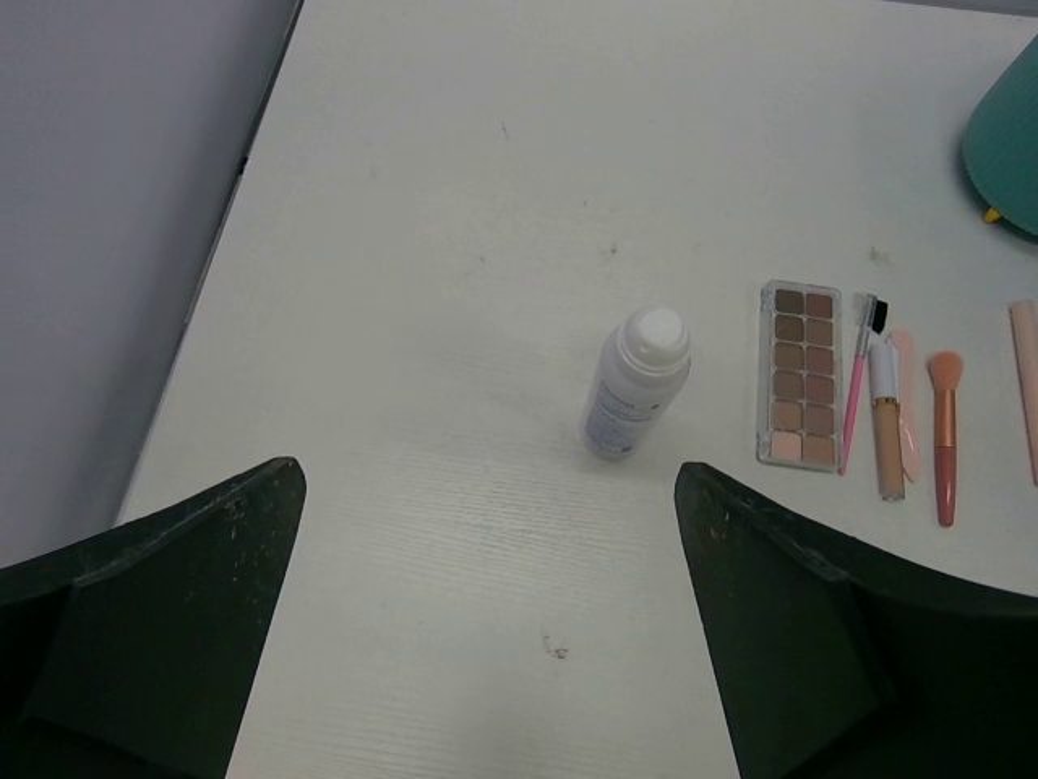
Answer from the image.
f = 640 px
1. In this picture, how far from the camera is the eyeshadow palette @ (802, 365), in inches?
Its depth is about 16.7 in.
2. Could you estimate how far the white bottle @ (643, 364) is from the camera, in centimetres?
I'd say 27.3 cm.
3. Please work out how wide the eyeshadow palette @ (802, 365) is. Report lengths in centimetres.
I'd put it at 5.3 cm.
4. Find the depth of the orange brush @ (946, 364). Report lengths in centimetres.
The camera is 42.3 cm from the orange brush @ (946, 364).
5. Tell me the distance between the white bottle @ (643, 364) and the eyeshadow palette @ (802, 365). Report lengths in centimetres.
I get 20.6 cm.
